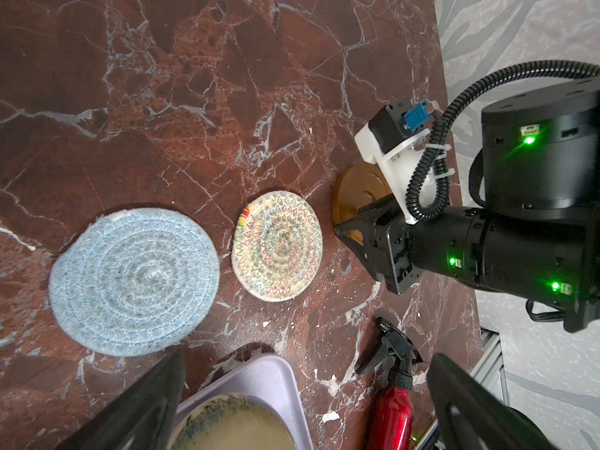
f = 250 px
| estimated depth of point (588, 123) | 11.5 cm |
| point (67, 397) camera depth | 17.7 cm |
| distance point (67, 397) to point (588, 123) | 33.8 cm |
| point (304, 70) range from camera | 29.0 cm |
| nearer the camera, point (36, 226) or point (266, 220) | point (36, 226) |
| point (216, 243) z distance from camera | 23.3 cm |
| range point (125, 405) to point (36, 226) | 16.7 cm |
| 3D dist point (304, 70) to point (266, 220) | 17.1 cm |
